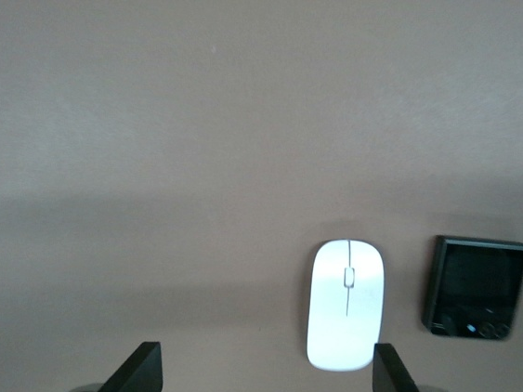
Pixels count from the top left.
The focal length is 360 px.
remaining stroke from fingertips to the black folded phone:
0.128 m
left-right and up-down from the gripper axis to the black folded phone:
0.161 m to the right / 0.000 m up
